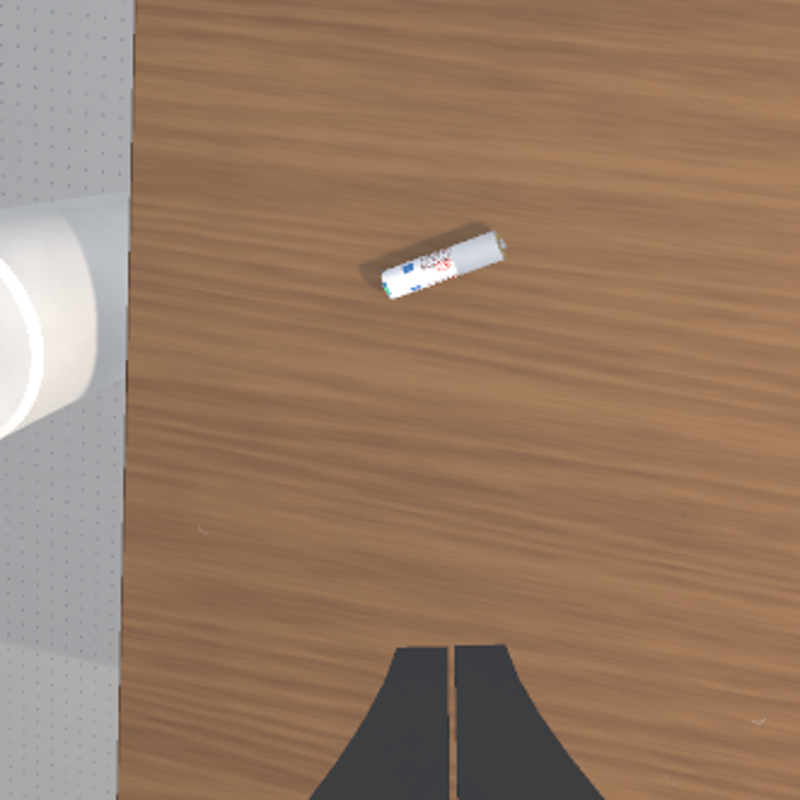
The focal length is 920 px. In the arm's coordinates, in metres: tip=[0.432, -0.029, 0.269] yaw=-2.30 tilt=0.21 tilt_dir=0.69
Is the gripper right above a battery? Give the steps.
Battery: at (443, 264)
Going straight down, the gripper lands at: (576, 301)
Gap right in the image ~ -0.045 m
Gap up in the image ~ 0.015 m
Image right, in the arm's axes = (cos(yaw), sin(yaw)) = (cos(-2.30), sin(-2.30)) = (-0.666, -0.746)
Image up, in the arm's axes = (-sin(yaw), cos(yaw)) = (0.746, -0.666)
Move = gap right * image right + gap up * image up = -0.045 * (-0.666, -0.746) + 0.015 * (0.746, -0.666) = (0.041, 0.024) m
Target = tip + move = (0.432, -0.029) + (0.041, 0.024) = (0.473, -0.005) m
Distance to move = sqrt(0.041**2 + 0.024**2) = 0.048 m
Lined up (within 0.02 m)? 0.048 >= 0.02, so no
